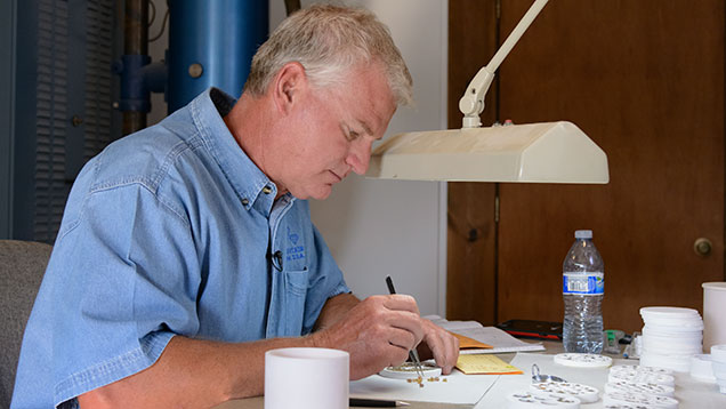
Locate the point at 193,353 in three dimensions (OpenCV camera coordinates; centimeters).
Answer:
(-24, 21, 113)

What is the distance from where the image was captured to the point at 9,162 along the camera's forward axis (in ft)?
7.06

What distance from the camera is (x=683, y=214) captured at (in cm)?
273

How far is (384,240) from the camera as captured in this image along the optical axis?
119 inches

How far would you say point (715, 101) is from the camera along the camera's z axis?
105 inches

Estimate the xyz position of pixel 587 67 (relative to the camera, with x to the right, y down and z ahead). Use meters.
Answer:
(0.81, -0.49, 2.85)

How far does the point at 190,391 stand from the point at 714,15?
229cm

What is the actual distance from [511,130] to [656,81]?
1.73 metres

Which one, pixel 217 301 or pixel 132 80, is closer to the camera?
pixel 217 301

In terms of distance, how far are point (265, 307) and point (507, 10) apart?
6.27 feet

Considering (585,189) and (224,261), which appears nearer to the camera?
(224,261)

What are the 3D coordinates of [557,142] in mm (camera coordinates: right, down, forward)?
(282, -90, 1146)

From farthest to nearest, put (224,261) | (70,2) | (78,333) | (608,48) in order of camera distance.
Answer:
(608,48), (70,2), (224,261), (78,333)

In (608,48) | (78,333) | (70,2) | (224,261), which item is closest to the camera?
(78,333)

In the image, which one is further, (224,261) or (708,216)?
(708,216)

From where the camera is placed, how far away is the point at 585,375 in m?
1.41

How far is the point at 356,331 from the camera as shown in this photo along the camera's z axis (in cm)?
127

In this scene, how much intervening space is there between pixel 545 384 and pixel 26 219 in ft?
5.26

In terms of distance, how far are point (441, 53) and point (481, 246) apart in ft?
2.43

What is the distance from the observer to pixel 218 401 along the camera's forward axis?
45.0 inches

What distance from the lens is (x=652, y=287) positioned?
277 centimetres

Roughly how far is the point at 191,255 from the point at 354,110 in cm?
39

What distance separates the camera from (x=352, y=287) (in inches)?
119
